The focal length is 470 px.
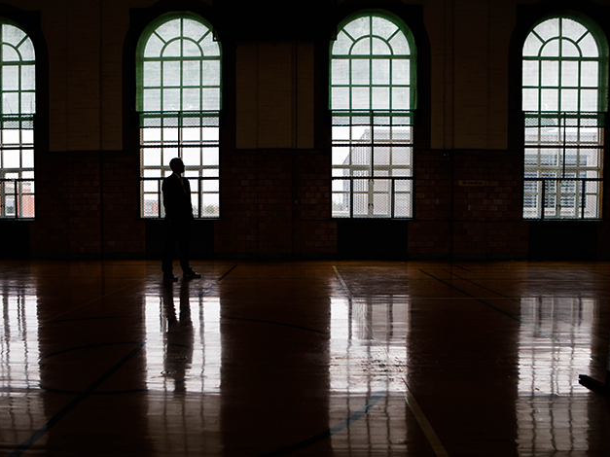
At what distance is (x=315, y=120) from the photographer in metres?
10.9

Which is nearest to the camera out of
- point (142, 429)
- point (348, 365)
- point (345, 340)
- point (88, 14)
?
point (142, 429)

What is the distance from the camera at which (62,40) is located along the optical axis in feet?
35.6

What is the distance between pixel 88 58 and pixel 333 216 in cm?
685

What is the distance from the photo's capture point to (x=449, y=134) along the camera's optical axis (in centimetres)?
1110

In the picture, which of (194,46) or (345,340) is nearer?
(345,340)

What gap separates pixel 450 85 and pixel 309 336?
8.97 m

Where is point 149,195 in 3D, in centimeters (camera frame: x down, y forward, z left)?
(-78, 1109, 372)

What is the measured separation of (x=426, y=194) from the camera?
11.1 metres

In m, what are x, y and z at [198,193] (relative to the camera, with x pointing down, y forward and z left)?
(-0.84, 11.03, 2.51)

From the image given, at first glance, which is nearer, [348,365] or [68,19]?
[348,365]

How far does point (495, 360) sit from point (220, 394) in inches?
74.8

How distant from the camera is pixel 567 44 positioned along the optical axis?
1138 cm

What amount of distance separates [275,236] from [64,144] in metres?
5.49

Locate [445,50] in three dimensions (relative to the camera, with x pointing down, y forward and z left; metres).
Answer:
(-4.09, 11.03, -3.20)

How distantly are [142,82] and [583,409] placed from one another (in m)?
11.0

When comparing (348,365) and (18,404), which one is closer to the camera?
(18,404)

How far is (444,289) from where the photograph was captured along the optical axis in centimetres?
665

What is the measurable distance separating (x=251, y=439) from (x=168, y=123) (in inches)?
395

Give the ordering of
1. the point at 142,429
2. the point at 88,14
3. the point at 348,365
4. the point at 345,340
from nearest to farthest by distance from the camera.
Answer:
1. the point at 142,429
2. the point at 348,365
3. the point at 345,340
4. the point at 88,14

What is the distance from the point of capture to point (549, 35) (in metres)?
11.3

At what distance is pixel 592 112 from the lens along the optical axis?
1137cm

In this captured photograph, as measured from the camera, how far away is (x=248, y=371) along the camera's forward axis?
2951 mm
